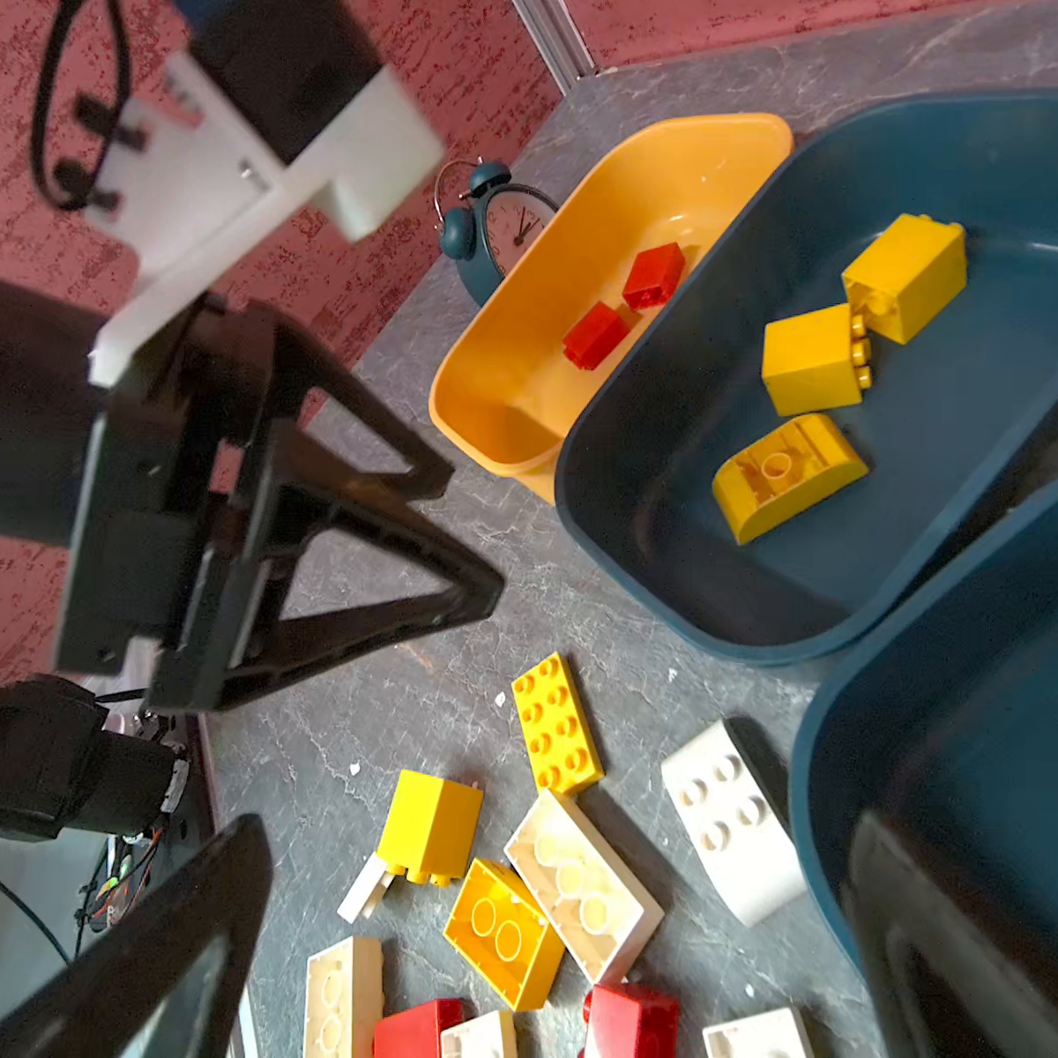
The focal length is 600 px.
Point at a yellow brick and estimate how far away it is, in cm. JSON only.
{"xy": [905, 277], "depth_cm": 26.8}
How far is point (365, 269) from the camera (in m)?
0.70
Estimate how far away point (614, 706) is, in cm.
29.2
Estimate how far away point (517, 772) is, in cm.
30.7
